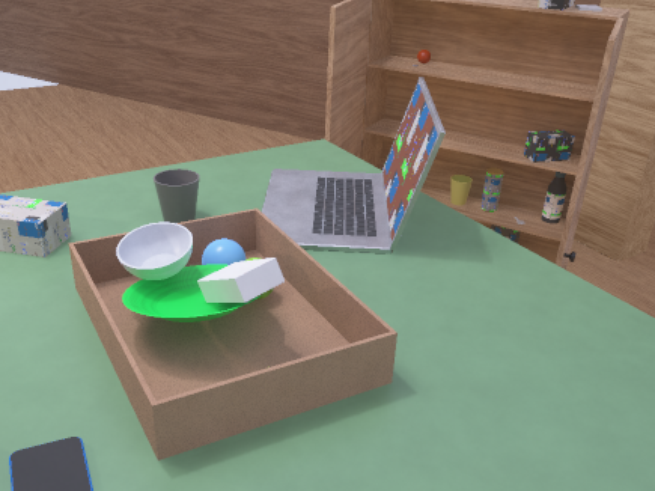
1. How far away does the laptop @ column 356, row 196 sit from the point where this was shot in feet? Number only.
4.4
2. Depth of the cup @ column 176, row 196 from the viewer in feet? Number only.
3.9
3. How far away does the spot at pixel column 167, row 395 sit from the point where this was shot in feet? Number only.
2.7
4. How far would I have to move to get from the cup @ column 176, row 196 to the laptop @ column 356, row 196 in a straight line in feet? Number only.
1.2
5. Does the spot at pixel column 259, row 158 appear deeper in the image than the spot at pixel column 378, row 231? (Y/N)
Y
